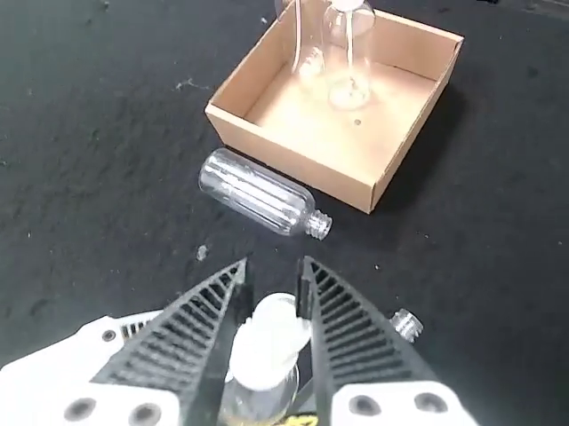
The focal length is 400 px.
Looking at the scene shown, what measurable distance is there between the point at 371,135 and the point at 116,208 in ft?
0.731

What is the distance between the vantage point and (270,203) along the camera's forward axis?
29.6cm

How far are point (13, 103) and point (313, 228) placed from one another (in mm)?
339

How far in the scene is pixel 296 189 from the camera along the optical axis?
0.299 metres

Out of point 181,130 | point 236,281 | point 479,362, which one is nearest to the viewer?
point 236,281

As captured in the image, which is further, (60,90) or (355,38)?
(60,90)

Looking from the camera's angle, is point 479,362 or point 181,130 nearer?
point 479,362

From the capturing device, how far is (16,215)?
0.358 m

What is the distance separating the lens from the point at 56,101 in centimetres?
39.8

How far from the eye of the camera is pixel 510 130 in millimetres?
311

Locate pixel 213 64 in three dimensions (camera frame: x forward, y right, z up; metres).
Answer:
(0.384, -0.075, 0.142)

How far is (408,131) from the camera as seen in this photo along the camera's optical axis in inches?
11.10

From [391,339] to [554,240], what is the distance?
0.799ft

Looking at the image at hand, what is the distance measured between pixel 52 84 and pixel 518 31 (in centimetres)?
44.0

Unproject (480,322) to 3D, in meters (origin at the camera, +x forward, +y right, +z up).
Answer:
(0.270, 0.127, -0.074)

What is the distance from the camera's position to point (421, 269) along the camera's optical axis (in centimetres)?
28.7

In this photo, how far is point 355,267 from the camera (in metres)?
0.294

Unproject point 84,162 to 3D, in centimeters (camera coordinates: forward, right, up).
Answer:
(36.5, -18.8, 4.6)

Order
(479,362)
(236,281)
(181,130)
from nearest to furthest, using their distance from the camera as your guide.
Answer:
(236,281) → (479,362) → (181,130)

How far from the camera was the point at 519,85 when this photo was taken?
323 millimetres

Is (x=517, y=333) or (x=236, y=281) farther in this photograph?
(x=517, y=333)

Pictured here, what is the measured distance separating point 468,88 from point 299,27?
0.490 feet

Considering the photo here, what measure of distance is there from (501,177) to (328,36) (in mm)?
165
